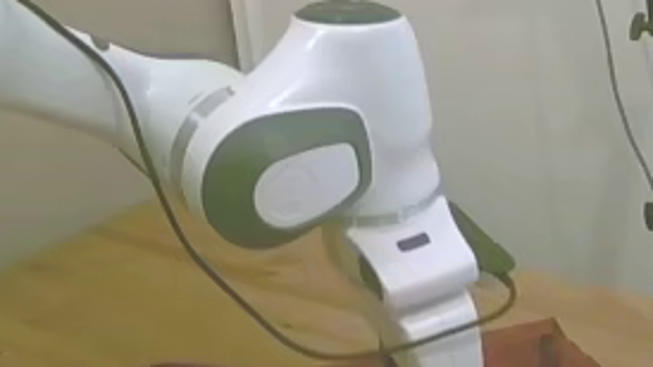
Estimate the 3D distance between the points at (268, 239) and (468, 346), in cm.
14.7
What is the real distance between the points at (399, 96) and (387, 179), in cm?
5.6
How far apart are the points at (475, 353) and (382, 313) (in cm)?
8.6
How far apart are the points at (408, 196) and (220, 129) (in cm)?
13.9
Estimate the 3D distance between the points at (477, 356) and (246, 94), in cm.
22.1
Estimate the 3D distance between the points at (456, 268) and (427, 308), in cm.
3.1
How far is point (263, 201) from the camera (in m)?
0.54
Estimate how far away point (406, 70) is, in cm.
58.2
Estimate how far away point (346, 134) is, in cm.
55.2
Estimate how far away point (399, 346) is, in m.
0.64
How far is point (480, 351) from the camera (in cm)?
58.8
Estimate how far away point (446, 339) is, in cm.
58.1
